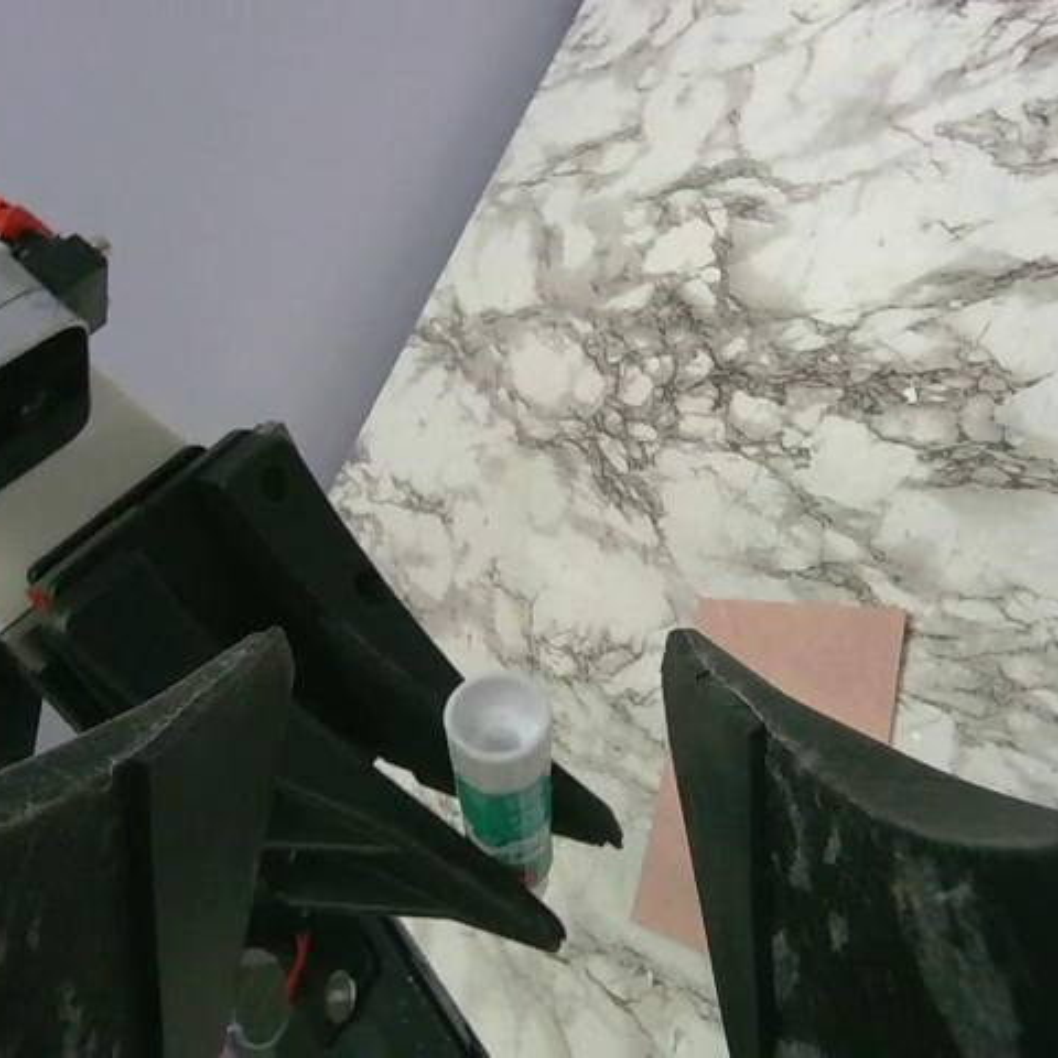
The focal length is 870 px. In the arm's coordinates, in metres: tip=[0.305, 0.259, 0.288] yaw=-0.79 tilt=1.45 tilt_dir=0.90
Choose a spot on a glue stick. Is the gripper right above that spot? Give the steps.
Glue stick: at (497, 726)
Going straight down, the gripper lands at: (1000, 852)
Error right in the image ≈ -0.015 m
Error up in the image ≈ -0.005 m, ignoring height (the point only appears above the landing spot because of the viewpoint)
Image right, in the arm's axes = (cos(yaw), sin(yaw)) = (cos(-0.79), sin(-0.79)) = (0.704, -0.710)
Image up, in the arm's axes = (-sin(yaw), cos(yaw)) = (0.710, 0.704)
Move = error right × image right + error up × image up = -0.015 × (0.704, -0.710) + (-0.005) × (0.710, 0.704) = (-0.014, 0.007) m
Target = tip + move = (0.305, 0.259) + (-0.014, 0.007) = (0.291, 0.266) m
Length of the move = √((-0.014)² + 0.007²) = 0.016 m
Lined up (within 0.02 m)? 0.016 < 0.02, so yes
